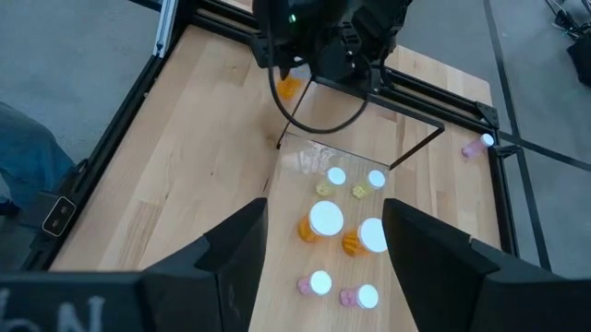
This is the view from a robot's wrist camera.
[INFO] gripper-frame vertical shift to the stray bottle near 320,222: down 14.4 cm
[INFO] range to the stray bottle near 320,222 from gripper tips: 27.2 cm
